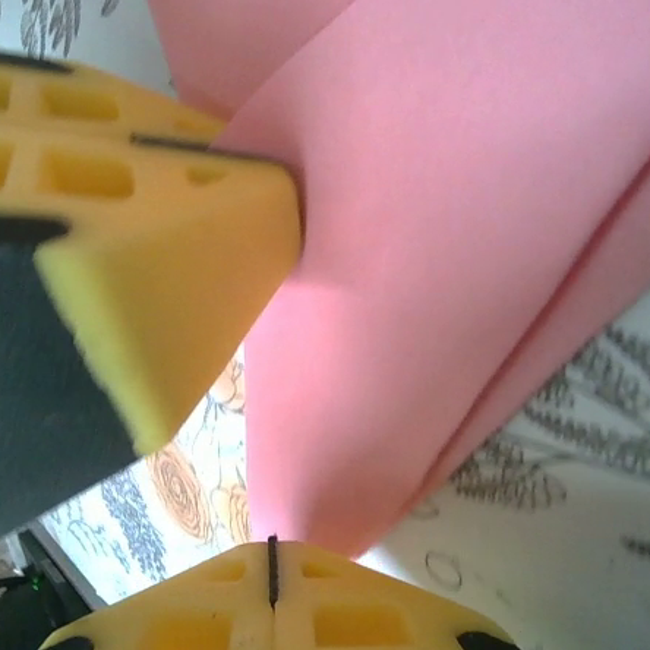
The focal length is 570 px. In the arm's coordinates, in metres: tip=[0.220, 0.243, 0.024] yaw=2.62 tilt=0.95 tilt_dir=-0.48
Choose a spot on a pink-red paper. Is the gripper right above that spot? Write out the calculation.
Pink-red paper: at (507, 161)
Spot straight below the gripper: (311, 546)
Error right in the image ≈ 0.021 m
Error up in the image ≈ 0.064 m
Image right, in the arm's axes = (cos(yaw), sin(yaw)) = (cos(2.62), sin(2.62)) = (-0.867, 0.498)
Image up, in the arm's axes = (-sin(yaw), cos(yaw)) = (-0.498, -0.867)
Move = error right * image right + error up * image up = 0.021 * (-0.867, 0.498) + 0.064 * (-0.498, -0.867) = (-0.050, -0.045) m
New position = tip + move = (0.220, 0.243) + (-0.050, -0.045) = (0.170, 0.198) m
Distance to move = sqrt((-0.050)^2 + (-0.045)^2) = 0.067 m
Lined up (within 0.02 m)? 0.067 >= 0.02, so no
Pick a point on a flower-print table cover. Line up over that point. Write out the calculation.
Flower-print table cover: at (581, 527)
Spot straight below the gripper: (311, 546)
Error right in the image ≈ 0.036 m
Error up in the image ≈ 0.026 m
Image right, in the arm's axes = (cos(yaw), sin(yaw)) = (cos(2.62), sin(2.62)) = (-0.867, 0.498)
Image up, in the arm's axes = (-sin(yaw), cos(yaw)) = (-0.498, -0.867)
Move = error right * image right + error up * image up = 0.036 * (-0.867, 0.498) + 0.026 * (-0.498, -0.867) = (-0.044, -0.005) m
New position = tip + move = (0.220, 0.243) + (-0.044, -0.005) = (0.176, 0.238) m
Distance to move = sqrt((-0.044)^2 + (-0.005)^2) = 0.044 m
Lined up before moving (within 0.02 m)? 0.044 >= 0.02, so no
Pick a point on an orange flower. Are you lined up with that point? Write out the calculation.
Orange flower: at (176, 482)
Spot straight below the gripper: (311, 546)
Error right in the image ≈ -0.066 m
Error up in the image ≈ -0.033 m, ignoring height (the point only appears above the landing spot because of the viewpoint)
Image right, in the arm's axes = (cos(yaw), sin(yaw)) = (cos(2.62), sin(2.62)) = (-0.867, 0.498)
Image up, in the arm's axes = (-sin(yaw), cos(yaw)) = (-0.498, -0.867)
Move = error right * image right + error up * image up = -0.066 * (-0.867, 0.498) + (-0.033) * (-0.498, -0.867) = (0.074, -0.004) m
New position = tip + move = (0.220, 0.243) + (0.074, -0.004) = (0.294, 0.239) m
Distance to move = sqrt(0.074^2 + (-0.004)^2) = 0.074 m
Lined up (within 0.02 m)? 0.074 >= 0.02, so no
